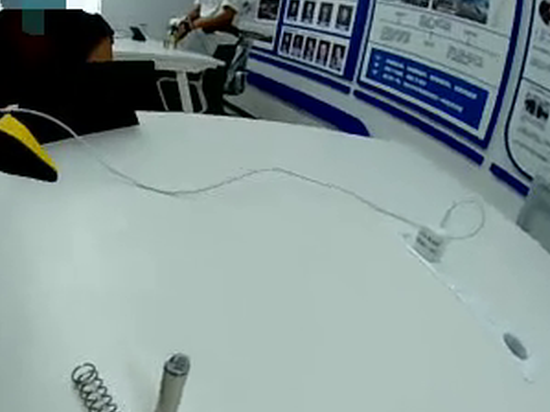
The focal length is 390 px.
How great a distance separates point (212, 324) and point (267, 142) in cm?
51.1

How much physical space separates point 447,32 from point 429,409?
2503 mm

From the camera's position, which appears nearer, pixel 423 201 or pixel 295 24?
pixel 423 201

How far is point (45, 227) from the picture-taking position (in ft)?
1.01

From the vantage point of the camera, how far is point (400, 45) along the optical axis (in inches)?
97.74

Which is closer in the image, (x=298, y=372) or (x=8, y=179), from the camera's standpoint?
(x=298, y=372)

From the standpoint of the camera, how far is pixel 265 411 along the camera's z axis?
0.21 m

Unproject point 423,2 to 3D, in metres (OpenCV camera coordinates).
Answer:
(1.097, -1.376, 2.242)

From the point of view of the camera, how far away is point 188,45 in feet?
8.38

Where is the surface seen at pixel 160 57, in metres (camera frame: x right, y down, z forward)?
(-0.572, -0.835, 1.971)

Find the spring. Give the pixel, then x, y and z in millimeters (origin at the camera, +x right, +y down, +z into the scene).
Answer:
(103, 405), at (-85, 104, 168)

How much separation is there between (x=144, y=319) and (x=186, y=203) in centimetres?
19.1

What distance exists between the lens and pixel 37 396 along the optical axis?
16.4 cm

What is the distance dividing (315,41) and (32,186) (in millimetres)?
3254

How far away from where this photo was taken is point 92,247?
30.1cm

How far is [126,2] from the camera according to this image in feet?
12.72

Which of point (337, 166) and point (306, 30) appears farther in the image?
point (306, 30)

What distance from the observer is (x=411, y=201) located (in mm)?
680
